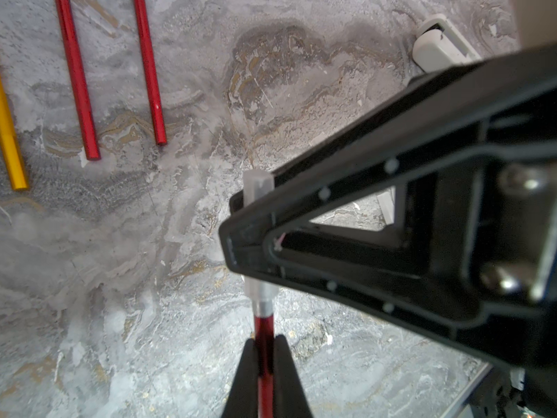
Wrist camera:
Can you tell how far point (111,69) is from the camera? [centimeters] -> The depth of point (111,69) is 15.0 centimetres.
Point (298,315) and point (2,96): distance? [centimeters] -> Measured in 3D, the distance from point (298,315) to point (2,96) is 23.2 centimetres.
For the log: distance between point (394,51) and point (111,69)? [centimeters] -> A string stretched from point (394,51) to point (111,69) would measure 28.0 centimetres.
Is point (2,96) less than 30 centimetres out from the lens? True or false? -> true
Any idea how far point (333,20) is from point (66,222)? [centimeters] -> Point (333,20) and point (66,222) sit about 27.6 centimetres from each other.
I need to know: is point (298,315) nearer the camera than point (394,51) is? True or false? -> true
Is point (66,222) or point (376,77) the nearer one? -> Point (66,222) and point (376,77) differ in depth, and the closer of them is point (66,222).
Say the depth of point (333,20). [centimeters] -> Point (333,20) is at a depth of 23.7 centimetres.
